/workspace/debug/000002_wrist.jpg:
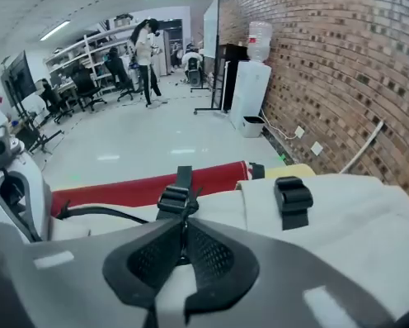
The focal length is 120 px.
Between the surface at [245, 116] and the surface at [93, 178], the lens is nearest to the surface at [93, 178].
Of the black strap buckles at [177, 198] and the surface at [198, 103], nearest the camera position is the black strap buckles at [177, 198].
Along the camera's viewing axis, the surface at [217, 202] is 0.13 m out.
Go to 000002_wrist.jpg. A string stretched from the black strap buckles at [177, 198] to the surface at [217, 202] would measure 0.05 m.
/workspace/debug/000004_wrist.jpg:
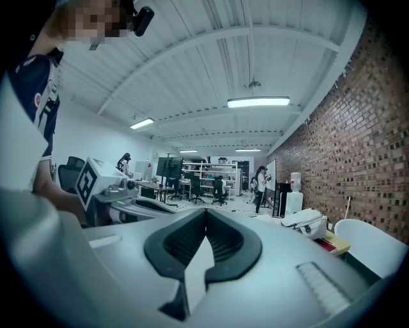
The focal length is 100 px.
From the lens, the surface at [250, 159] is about 4.58 m away.
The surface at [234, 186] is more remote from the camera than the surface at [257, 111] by 2.66 m.
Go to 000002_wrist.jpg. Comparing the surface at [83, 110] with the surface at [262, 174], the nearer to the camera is the surface at [262, 174].
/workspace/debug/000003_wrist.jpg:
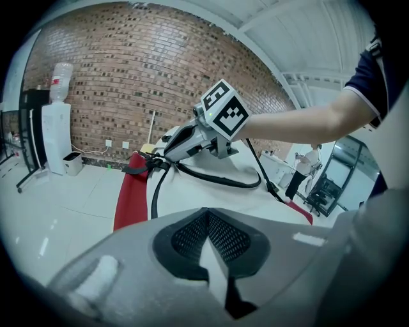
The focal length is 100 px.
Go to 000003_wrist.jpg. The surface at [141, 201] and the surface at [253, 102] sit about 1.95 m from each other.
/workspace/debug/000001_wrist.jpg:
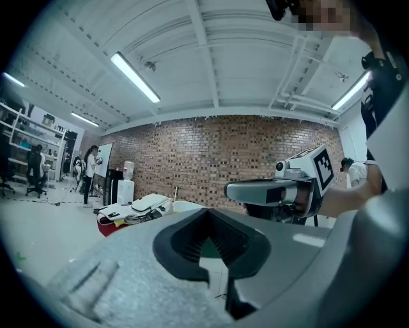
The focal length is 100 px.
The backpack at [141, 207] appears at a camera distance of 0.62 m.
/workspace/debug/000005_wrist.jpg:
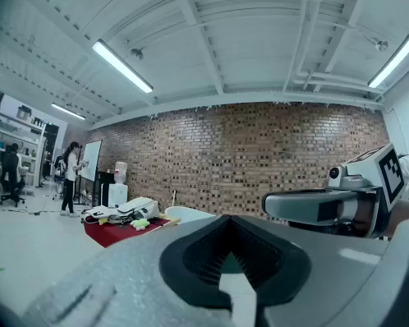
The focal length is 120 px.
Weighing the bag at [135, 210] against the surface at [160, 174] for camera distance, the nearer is the bag at [135, 210].
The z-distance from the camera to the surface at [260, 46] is 1.15 m.
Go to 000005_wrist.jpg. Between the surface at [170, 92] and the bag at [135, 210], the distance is 2.46 m.
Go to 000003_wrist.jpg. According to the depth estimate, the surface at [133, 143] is 1.07 m from the camera.
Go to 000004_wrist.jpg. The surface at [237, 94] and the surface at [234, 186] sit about 3.95 m from each other.
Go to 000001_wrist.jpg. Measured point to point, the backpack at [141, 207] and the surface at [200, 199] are 1.17 m apart.
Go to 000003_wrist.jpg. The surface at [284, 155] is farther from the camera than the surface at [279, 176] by 0.66 m.
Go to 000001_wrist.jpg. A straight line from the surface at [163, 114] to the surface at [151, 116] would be 0.49 m long.
